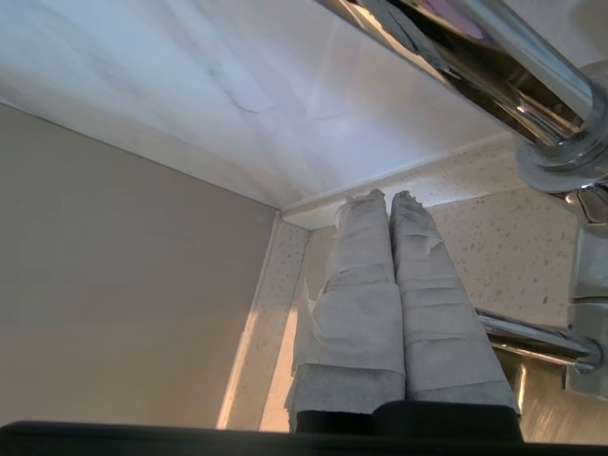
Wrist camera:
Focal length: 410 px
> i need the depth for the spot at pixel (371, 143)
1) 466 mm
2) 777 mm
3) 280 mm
3
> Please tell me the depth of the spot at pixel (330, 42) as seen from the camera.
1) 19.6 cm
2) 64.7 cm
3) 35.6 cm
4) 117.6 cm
1
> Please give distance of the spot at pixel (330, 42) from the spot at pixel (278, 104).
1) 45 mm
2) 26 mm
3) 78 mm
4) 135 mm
3
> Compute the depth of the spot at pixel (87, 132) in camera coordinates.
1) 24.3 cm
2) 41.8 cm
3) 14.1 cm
2
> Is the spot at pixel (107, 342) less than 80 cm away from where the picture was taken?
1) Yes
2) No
1
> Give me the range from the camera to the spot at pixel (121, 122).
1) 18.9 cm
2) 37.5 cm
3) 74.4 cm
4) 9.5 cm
2
